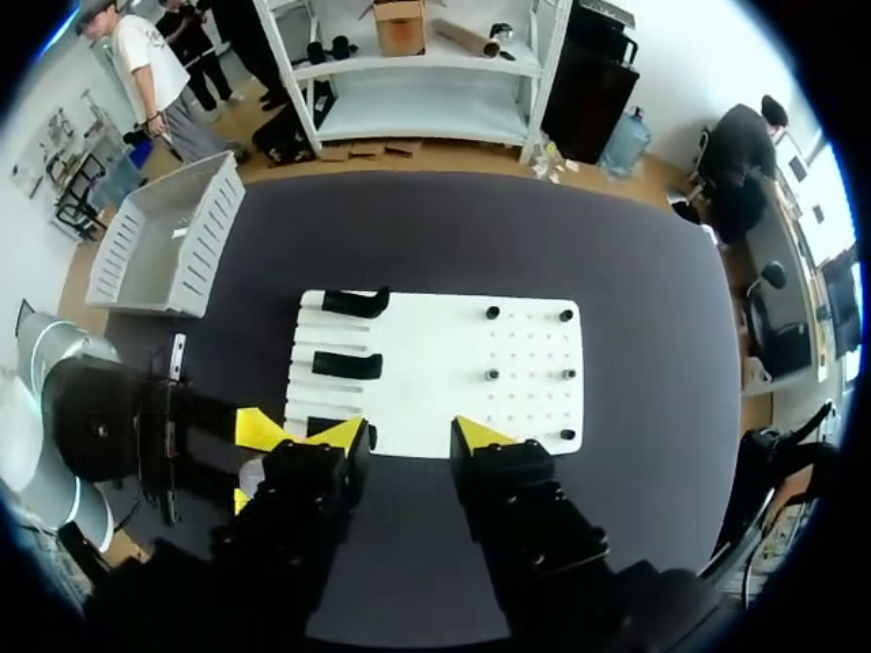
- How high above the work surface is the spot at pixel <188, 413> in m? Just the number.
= 0.147
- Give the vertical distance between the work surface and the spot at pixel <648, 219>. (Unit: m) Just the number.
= 0.000
